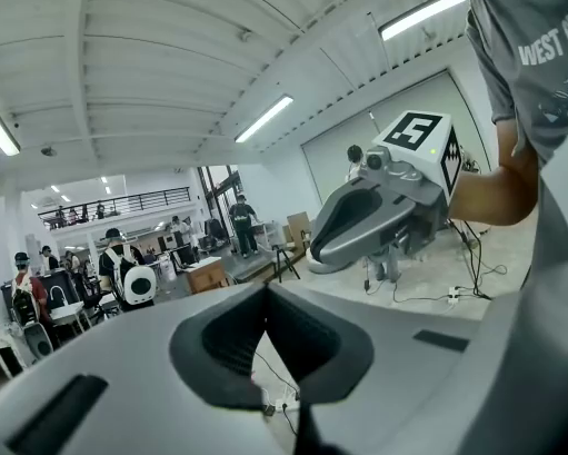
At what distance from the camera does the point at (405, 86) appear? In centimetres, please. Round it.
205 cm.
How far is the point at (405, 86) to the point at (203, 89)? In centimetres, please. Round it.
332 cm.
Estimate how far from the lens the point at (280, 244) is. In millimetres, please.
4612 mm.
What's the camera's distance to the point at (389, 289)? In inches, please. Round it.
72 in.
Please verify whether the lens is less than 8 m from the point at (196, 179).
Yes.
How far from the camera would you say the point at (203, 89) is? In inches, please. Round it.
56 in.
